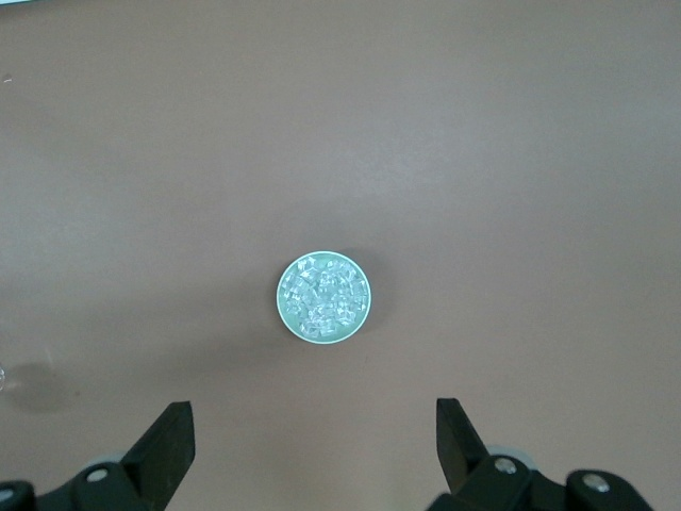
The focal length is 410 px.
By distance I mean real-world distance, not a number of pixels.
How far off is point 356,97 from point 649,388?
66.0cm

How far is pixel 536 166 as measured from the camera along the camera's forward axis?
0.63 metres

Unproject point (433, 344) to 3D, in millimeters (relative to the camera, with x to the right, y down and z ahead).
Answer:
(144, 138, 651)

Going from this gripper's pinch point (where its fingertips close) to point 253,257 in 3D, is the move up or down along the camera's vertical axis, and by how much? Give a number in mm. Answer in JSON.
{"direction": "up", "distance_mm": 60}

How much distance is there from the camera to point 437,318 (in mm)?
647

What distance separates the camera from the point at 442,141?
0.62m

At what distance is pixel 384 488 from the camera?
67.6cm

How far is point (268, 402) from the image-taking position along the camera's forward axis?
65.6 cm

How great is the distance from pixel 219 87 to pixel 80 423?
57.1cm

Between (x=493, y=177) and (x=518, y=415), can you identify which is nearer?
(x=493, y=177)

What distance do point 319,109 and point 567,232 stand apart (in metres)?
0.43

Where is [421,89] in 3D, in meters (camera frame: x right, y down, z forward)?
(0.118, -0.249, 0.611)

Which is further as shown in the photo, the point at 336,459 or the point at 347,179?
the point at 336,459

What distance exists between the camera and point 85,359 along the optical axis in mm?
642

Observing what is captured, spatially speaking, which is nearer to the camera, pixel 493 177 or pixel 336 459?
pixel 493 177

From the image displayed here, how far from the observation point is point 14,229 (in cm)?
61.9

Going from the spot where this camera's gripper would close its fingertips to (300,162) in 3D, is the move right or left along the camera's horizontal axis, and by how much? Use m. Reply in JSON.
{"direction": "left", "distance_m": 0.053}

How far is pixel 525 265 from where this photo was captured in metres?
0.64

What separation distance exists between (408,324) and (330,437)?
22.3 centimetres

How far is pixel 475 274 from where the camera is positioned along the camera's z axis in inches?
25.22

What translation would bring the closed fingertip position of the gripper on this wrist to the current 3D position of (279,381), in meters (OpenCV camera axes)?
(-0.090, 0.138, 0.488)

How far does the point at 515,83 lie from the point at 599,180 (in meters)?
0.20

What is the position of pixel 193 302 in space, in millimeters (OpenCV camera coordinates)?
(-232, 71, 637)

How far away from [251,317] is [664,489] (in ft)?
2.43

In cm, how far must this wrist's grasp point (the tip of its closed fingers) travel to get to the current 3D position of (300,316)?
44.3
